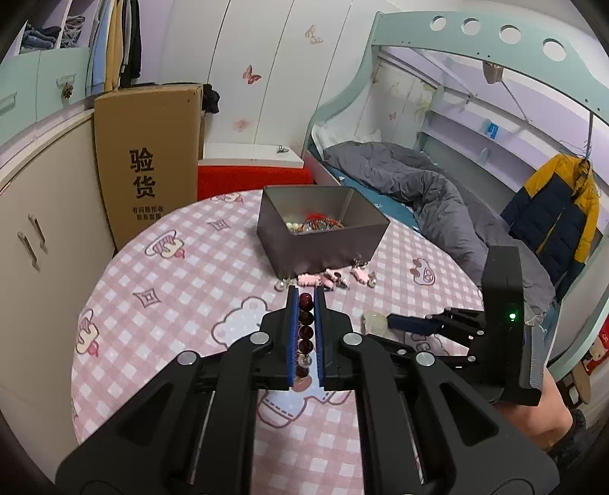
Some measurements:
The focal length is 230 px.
Depth estimate for the surface at (283,47), please. Give it in centimetres. Roughly is fine. Tell me briefly. 115 cm from the camera.
From the camera's point of view, is the surface at (398,70) more than 80 cm away? yes
What depth would a depth sensor at the camera report for the surface at (466,142)? Give it in centimetres. Roughly is fine. Tell me briefly. Depth: 152 cm.
depth from camera for the surface at (459,179)
Give it in centimetres. Roughly is fine. Tell me briefly. About 167 cm.
